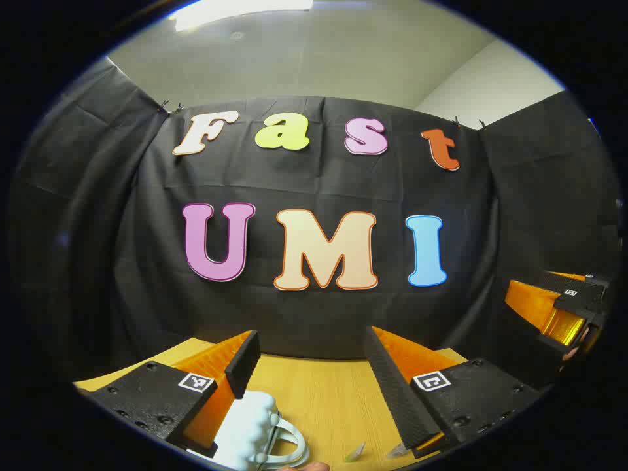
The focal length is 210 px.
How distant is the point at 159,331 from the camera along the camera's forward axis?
585mm

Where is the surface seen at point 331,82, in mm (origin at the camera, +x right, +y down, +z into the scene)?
(155, -1550, 1389)

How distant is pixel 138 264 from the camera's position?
0.61m

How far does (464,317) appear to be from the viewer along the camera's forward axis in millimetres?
635

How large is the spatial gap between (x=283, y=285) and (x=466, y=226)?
0.71 metres

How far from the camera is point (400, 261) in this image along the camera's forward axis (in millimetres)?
653

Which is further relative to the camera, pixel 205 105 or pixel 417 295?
pixel 205 105

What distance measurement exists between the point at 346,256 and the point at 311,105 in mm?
727

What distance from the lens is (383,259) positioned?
2.144 ft

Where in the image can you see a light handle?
(290, 445)

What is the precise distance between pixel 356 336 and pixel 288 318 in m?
0.24

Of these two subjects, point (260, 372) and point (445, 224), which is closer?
point (260, 372)

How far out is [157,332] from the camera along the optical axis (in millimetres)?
582

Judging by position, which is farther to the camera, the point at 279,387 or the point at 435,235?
the point at 435,235

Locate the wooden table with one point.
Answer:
(326, 400)

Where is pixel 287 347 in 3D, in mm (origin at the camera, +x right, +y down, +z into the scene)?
(-90, 430, 611)

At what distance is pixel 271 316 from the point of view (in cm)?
61.5

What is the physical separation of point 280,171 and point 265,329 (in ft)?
1.99

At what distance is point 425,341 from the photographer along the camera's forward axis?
619 millimetres
